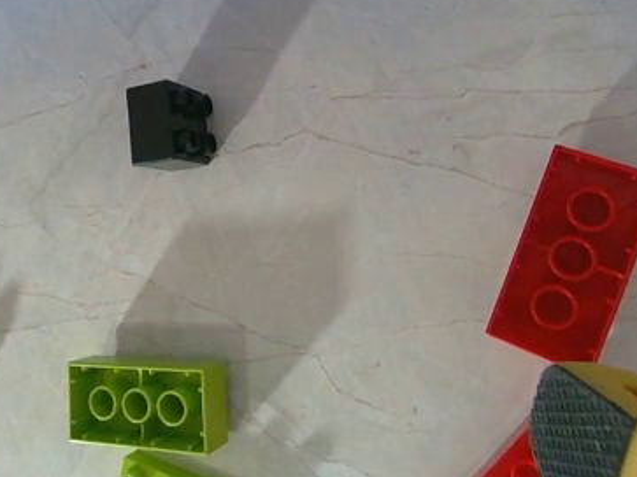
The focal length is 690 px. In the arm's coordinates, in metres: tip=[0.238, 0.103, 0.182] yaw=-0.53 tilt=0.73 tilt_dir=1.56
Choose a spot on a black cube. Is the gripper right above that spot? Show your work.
Black cube: at (171, 125)
Spot straight below the gripper: (423, 309)
Offset right in the picture ≈ -0.086 m
Offset up in the picture ≈ 0.069 m
Picture right, in the arm's axes = (cos(yaw), sin(yaw)) = (cos(-0.53), sin(-0.53)) = (0.863, -0.506)
Picture up, in the arm's axes = (-sin(yaw), cos(yaw)) = (0.506, 0.863)
Move = offset right × picture right + offset up × picture up = -0.086 × (0.863, -0.506) + 0.069 × (0.506, 0.863) = (-0.039, 0.103) m
Target = tip + move = (0.238, 0.103) + (-0.039, 0.103) = (0.199, 0.206) m
Distance to move = √((-0.039)² + 0.103²) = 0.110 m
Lined up (within 0.02 m)? 0.110 ≥ 0.02, so no
